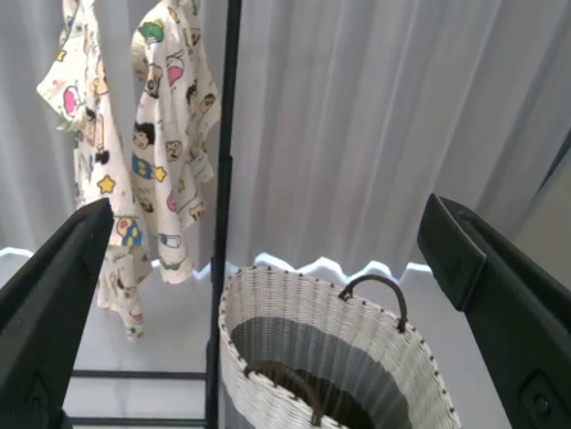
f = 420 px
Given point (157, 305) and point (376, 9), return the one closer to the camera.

point (376, 9)

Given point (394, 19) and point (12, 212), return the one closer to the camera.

point (394, 19)

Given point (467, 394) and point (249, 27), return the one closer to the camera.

point (249, 27)

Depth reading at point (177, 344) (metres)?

1.28

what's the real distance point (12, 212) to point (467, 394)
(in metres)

1.66

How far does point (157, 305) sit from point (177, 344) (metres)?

0.19

